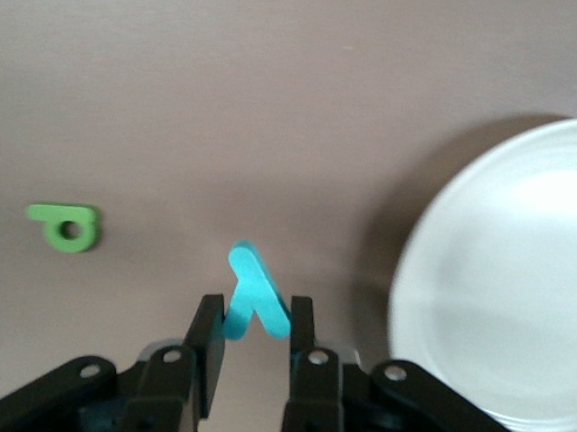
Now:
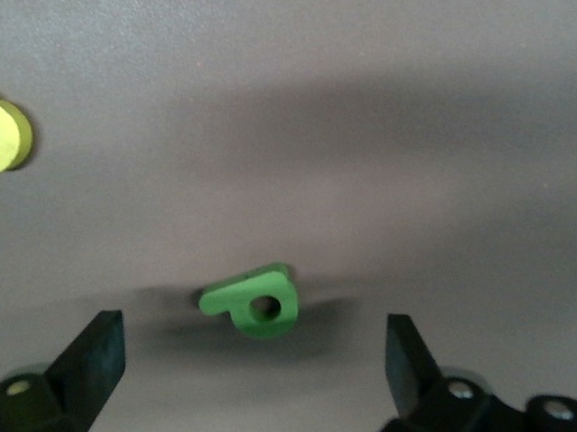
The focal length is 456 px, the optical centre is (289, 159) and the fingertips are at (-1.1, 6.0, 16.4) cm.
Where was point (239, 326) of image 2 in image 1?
[48, 234]
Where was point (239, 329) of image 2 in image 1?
[47, 236]
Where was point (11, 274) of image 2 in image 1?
out of view
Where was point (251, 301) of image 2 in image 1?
[62, 222]
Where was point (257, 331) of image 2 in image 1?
[58, 243]
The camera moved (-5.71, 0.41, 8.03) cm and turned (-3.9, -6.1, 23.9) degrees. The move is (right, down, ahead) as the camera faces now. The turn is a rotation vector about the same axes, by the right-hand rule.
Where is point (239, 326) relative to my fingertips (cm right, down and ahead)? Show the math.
Same point in image 1: (48, 234)
Lens distortion: small
Corrected for the turn = (48, 234) rotated by (3.9, 6.1, -23.9) degrees = (150, 277)
Shift in x = 150 − 239 = -89 px
Pixels from centre = 150 − 289 = -139 px
Depth = (focal length × move right − pixels from centre × move ahead) ÷ shift = (456 × (-5.71) − (-139) × 8.03) ÷ (-89) = (-2603.76 − (-1116.17)) ÷ (-89) = -1487.59 ÷ (-89) = 16.7 cm
Right of the camera = (x − centre x) × depth ÷ focal length = (239 − 289) × 16.7 ÷ 456 = -1.8 cm
Down from the camera = (y − centre y) × depth ÷ focal length = (326 − 159) × 16.7 ÷ 456 = 6.1 cm
From the fingertips = (right, down, depth) − fingertips = (-1.8, 6.1, 16.7) − (-1.1, 6.0, 16.4) = (-0.7, 0.1, 0.3) cm
If I closed now, would that point be between the fingertips? yes
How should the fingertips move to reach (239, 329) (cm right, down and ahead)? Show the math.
Same point in image 1: (47, 236)
Lens distortion: small
Corrected for the turn = (47, 236) rotated by (3.9, 6.1, -23.9) degrees = (150, 279)
Shift in x = 150 − 239 = -89 px
Pixels from centre = 150 − 289 = -139 px
Depth = (focal length × move right − pixels from centre × move ahead) ÷ shift = (456 × (-5.71) − (-139) × 8.03) ÷ (-89) = (-2603.76 − (-1116.17)) ÷ (-89) = -1487.59 ÷ (-89) = 16.7 cm
Right of the camera = (x − centre x) × depth ÷ focal length = (239 − 289) × 16.7 ÷ 456 = -1.8 cm
Down from the camera = (y − centre y) × depth ÷ focal length = (329 − 159) × 16.7 ÷ 456 = 6.2 cm
From the fingertips = (right, down, depth) − fingertips = (-1.8, 6.2, 16.7) − (-1.1, 6.0, 16.4) = (-0.7, 0.2, 0.3) cm
If I closed now, would that point be between the fingertips? yes
